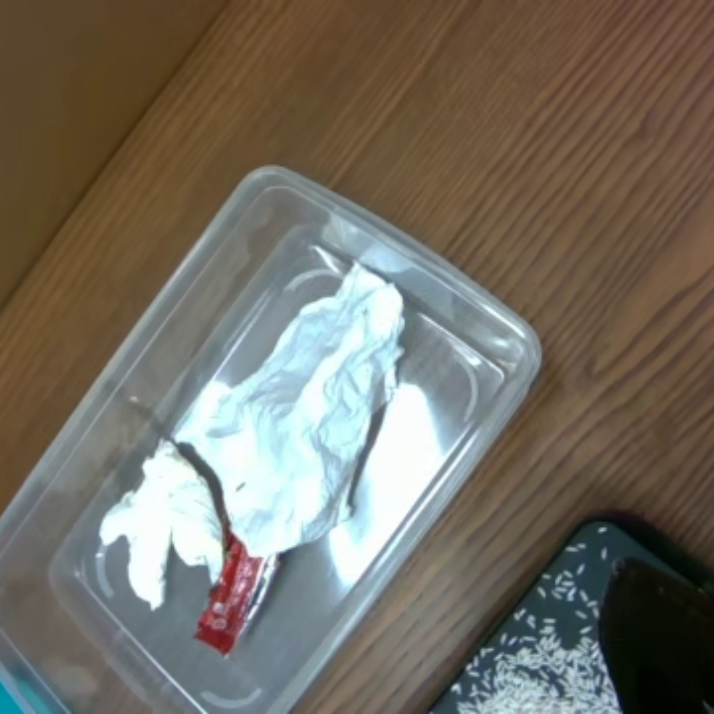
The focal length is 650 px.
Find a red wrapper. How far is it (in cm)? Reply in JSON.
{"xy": [240, 588], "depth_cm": 38.8}
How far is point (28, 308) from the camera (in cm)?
51.6
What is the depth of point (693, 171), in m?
0.381
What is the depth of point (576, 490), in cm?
37.3
